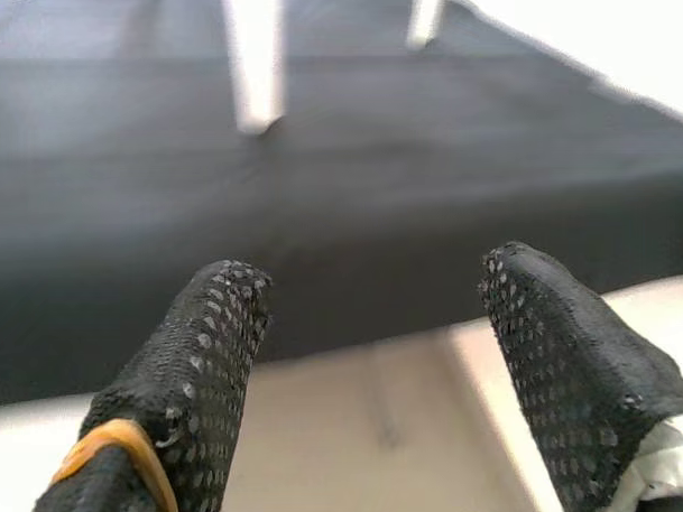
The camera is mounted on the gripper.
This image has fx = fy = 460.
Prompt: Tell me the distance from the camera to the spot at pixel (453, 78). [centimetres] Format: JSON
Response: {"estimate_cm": 34.3}

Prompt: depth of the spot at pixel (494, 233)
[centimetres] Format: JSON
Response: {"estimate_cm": 23.0}

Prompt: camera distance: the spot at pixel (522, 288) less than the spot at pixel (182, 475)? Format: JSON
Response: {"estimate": false}

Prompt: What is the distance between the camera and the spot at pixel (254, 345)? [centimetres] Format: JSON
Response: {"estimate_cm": 9.4}

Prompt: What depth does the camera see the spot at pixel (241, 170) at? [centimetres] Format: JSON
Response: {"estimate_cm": 24.3}

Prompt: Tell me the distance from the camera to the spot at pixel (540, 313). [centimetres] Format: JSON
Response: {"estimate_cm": 7.5}

